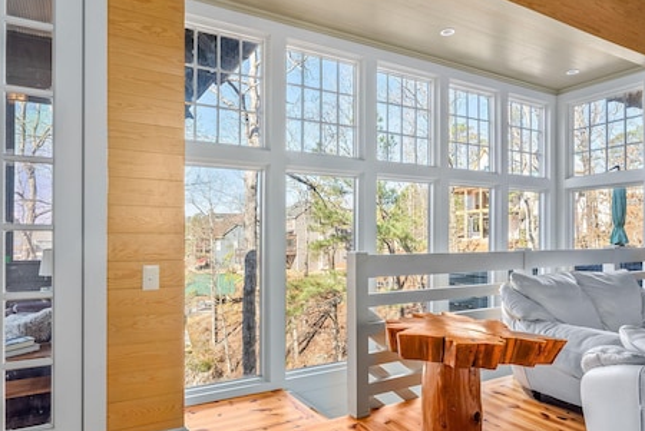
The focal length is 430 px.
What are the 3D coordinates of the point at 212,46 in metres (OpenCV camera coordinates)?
(-0.83, -1.25, 3.23)

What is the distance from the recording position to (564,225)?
517cm

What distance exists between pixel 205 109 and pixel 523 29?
260cm

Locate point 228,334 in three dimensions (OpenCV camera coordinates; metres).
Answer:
(-0.72, 0.91, 3.13)

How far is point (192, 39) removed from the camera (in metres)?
3.16

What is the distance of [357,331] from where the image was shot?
2.64 m

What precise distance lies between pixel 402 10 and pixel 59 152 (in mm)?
2705

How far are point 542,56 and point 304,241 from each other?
2.90 meters

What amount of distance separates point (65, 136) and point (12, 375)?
102cm

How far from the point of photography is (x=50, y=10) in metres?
1.78

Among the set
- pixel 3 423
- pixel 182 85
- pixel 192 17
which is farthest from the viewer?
pixel 192 17

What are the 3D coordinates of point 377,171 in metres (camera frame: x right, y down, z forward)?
(0.47, -0.38, 3.86)

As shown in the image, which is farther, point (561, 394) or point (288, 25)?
point (288, 25)

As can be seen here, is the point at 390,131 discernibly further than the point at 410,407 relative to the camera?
Yes

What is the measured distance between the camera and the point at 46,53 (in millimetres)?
1769

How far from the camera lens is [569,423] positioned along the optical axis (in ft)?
8.40

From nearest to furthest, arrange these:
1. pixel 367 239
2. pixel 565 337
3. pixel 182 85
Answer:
1. pixel 182 85
2. pixel 565 337
3. pixel 367 239

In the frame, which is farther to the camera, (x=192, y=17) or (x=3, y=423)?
(x=192, y=17)

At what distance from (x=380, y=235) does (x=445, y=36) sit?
1787 mm

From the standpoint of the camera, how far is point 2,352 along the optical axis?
161cm

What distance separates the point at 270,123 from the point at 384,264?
1422 millimetres

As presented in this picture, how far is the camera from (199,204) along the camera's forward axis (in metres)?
3.09

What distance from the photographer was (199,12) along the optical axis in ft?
10.1
